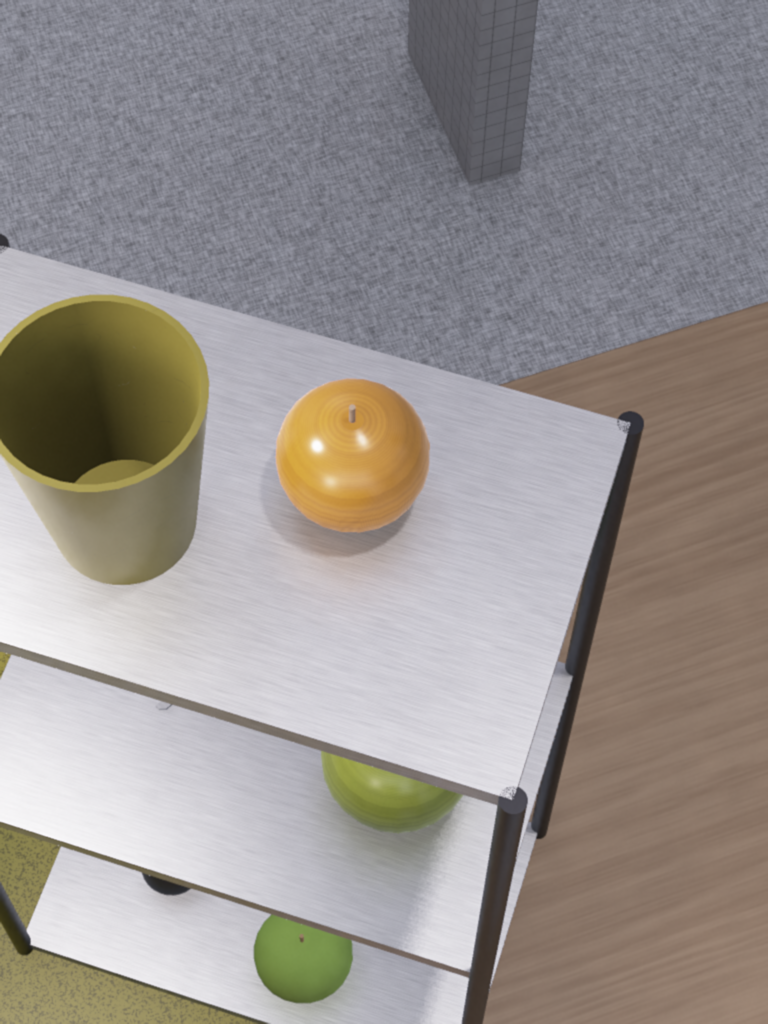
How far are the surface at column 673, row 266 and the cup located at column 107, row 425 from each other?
190.5 cm
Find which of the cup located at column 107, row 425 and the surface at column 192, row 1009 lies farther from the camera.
The surface at column 192, row 1009
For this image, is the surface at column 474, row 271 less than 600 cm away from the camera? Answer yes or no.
Yes
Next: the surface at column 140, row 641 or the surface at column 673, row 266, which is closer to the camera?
The surface at column 140, row 641
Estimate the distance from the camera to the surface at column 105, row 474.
85.9 cm
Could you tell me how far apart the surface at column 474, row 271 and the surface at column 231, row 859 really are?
167.9 cm
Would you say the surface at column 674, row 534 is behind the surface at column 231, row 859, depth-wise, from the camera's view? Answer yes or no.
Yes
